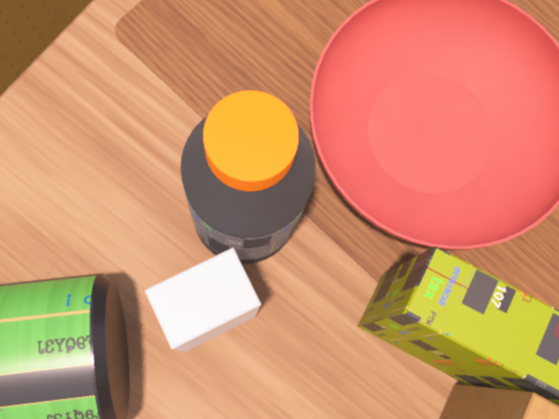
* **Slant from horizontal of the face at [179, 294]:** 0°
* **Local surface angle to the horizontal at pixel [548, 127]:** 40°
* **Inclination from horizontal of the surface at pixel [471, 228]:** 38°
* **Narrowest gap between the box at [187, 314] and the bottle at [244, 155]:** 0.5 cm
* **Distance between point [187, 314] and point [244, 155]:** 6.5 cm
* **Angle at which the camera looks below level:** 77°
